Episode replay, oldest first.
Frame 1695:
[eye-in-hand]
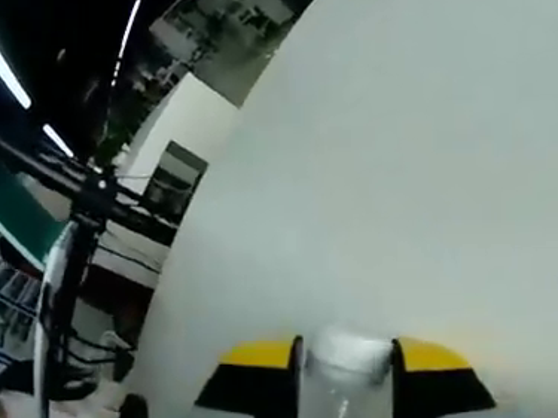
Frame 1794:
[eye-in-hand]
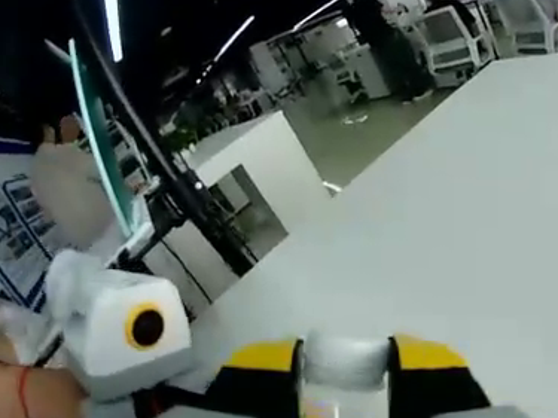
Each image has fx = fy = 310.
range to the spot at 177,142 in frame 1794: 267 centimeters
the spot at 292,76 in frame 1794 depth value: 520 centimeters
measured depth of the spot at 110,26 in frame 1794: 249 centimeters
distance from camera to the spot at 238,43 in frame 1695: 461 centimeters
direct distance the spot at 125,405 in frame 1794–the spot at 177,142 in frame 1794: 276 centimeters
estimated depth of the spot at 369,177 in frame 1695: 18 centimeters
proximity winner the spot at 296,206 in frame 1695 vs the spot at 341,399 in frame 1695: the spot at 341,399 in frame 1695
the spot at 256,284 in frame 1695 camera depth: 22 centimeters
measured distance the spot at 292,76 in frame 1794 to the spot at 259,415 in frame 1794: 567 centimeters
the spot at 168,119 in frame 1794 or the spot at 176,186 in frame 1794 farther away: the spot at 168,119 in frame 1794
